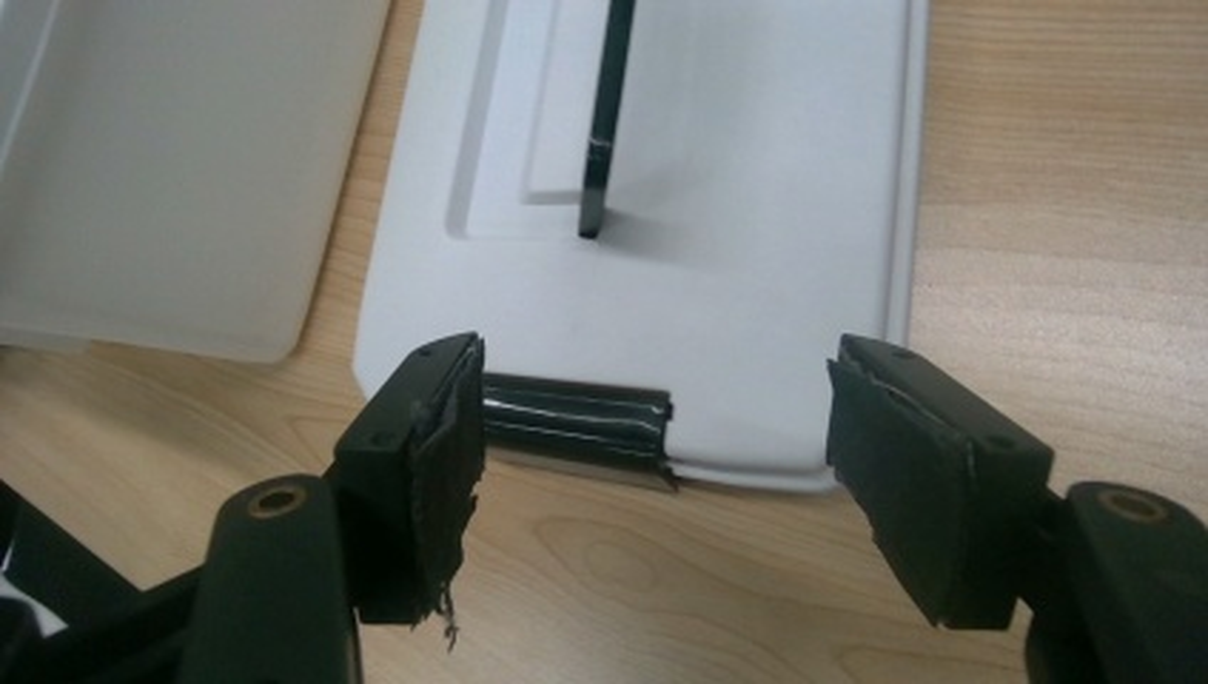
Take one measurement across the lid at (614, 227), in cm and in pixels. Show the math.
Actual span: about 17.4 cm
Edges: (382, 210), (908, 249)
Span in pixels = sqrt((908 - 382)^2 + (249 - 210)^2) = 527 px
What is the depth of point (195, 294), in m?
0.220
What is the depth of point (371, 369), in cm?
21.4
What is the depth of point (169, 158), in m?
0.205
